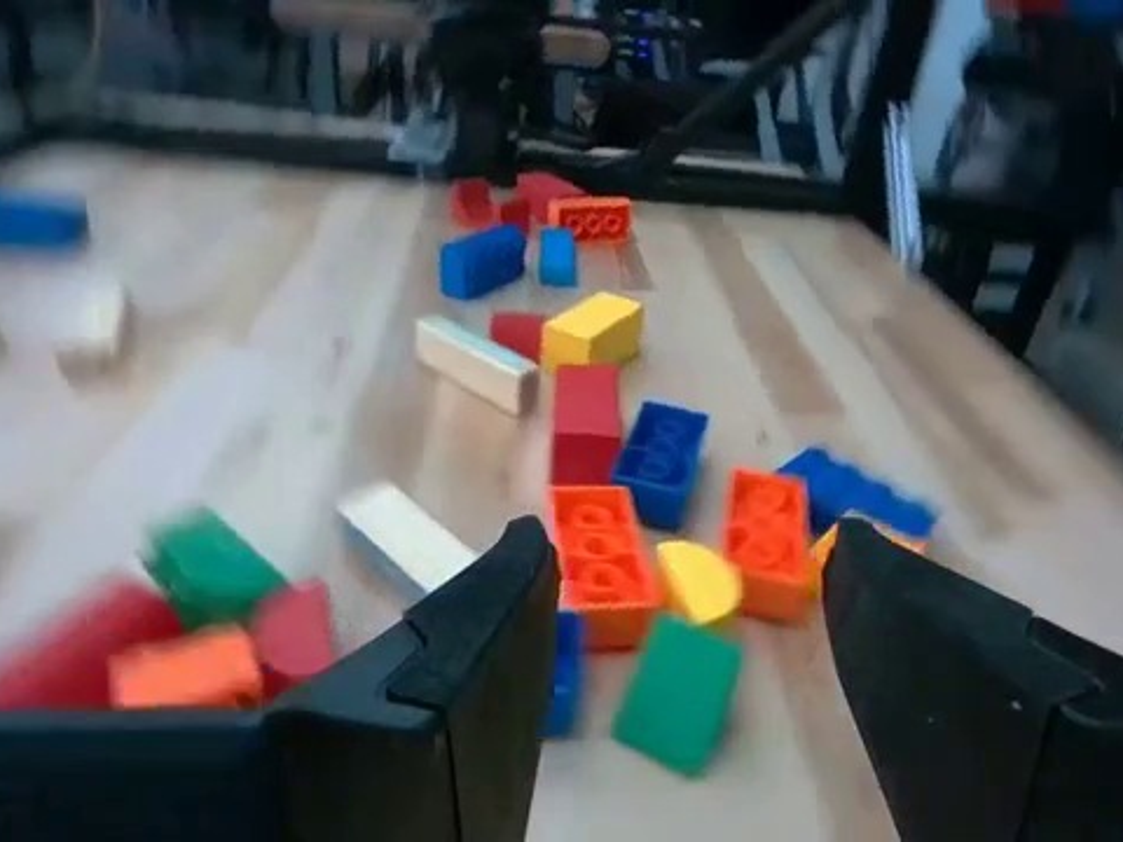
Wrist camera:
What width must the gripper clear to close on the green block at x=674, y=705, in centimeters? 2.8 cm.
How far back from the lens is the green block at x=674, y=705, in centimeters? 21.6 cm.
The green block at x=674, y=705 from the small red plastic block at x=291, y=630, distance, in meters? 0.106 m.
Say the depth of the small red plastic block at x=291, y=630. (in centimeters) 19.5 cm.
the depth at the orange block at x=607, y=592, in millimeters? 233 mm.
